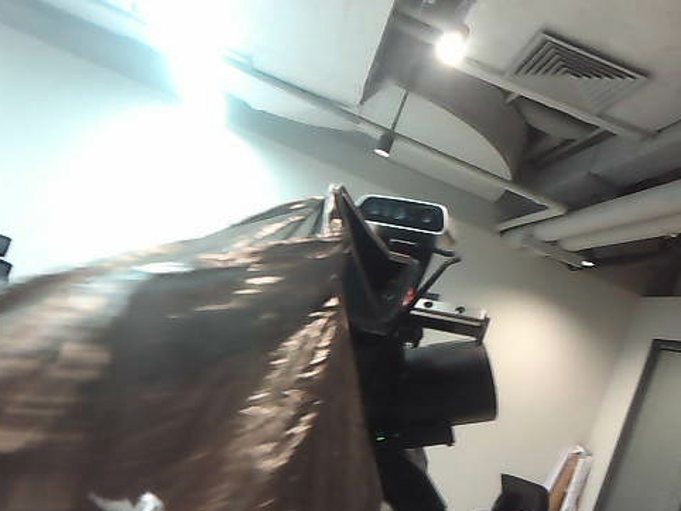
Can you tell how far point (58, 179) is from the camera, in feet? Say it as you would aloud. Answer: sixteen feet
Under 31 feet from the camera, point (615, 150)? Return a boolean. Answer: true
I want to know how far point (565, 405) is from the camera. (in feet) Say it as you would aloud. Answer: seventeen feet
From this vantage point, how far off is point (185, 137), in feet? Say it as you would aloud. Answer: seventeen feet
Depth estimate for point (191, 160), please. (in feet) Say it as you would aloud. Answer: seventeen feet
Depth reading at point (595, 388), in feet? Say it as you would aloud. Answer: seventeen feet
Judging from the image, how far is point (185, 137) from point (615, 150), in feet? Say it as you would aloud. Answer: ten feet
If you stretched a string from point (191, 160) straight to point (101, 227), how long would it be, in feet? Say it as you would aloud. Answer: three feet
